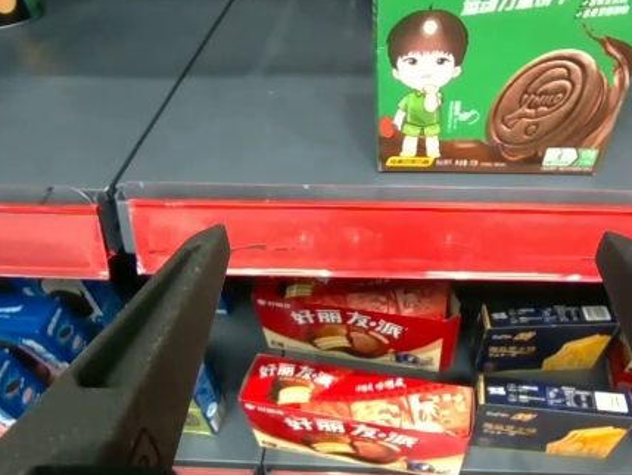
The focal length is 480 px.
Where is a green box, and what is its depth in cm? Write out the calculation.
Location: (504, 59)
Edges: (376, 83), (629, 83)
Apparent span = 629 - 376 = 253 px
Actual span: about 11.0 cm
Depth = focal length * actual span / apparent span = 480 * 11.0 / 253 = 20.9 cm
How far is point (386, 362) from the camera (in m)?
0.605
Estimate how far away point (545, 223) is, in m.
0.243
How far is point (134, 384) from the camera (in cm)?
7.5
